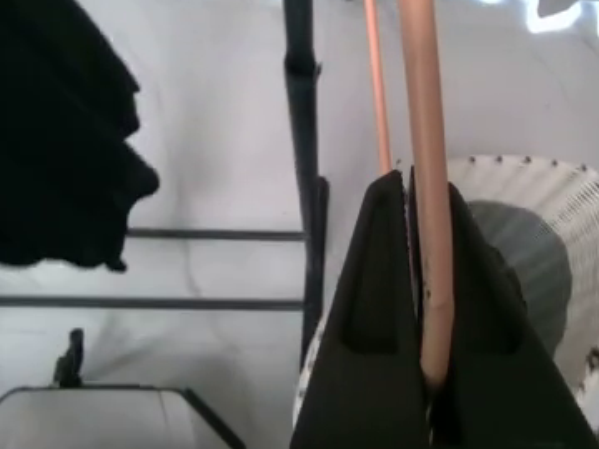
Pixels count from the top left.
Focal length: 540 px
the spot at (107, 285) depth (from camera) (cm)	111.7
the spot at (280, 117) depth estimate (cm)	121.3
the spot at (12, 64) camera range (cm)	49.8
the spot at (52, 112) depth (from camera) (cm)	55.6
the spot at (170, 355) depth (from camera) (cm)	107.5
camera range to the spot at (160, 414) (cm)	78.7
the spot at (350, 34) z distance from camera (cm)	126.5
